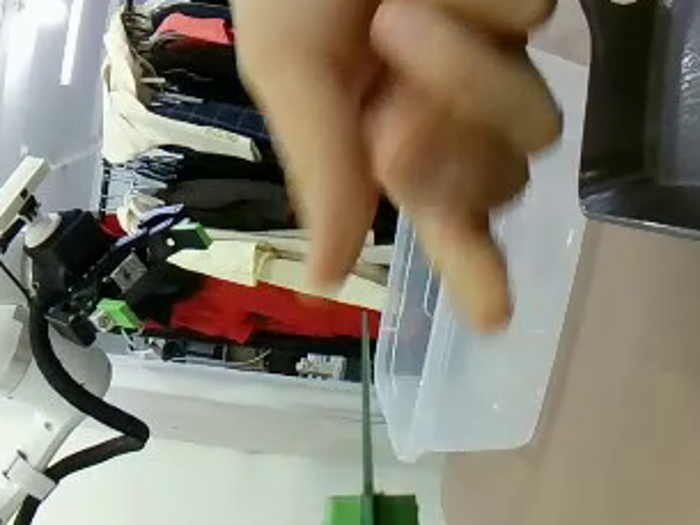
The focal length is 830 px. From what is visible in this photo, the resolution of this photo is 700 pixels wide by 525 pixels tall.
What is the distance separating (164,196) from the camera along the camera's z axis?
1.83 m

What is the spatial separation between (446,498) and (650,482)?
0.44 m

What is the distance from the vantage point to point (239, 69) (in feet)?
5.58

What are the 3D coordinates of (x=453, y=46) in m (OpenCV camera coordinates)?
(0.026, -0.054, 0.203)

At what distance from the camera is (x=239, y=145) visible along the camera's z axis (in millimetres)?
1751

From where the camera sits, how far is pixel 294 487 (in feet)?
6.00

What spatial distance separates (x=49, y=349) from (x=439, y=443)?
1.193ft

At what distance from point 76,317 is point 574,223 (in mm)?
416

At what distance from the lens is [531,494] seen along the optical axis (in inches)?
24.42

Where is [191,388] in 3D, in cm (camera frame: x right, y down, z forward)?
(-42.5, 33.5, 217.9)

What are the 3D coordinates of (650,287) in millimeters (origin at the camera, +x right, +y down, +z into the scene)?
(180, 14, 477)

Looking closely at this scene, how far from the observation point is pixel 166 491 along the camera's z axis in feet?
5.87

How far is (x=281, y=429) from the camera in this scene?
202.0 cm

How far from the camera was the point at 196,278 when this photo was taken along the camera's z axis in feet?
6.39

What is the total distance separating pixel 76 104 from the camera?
5204mm
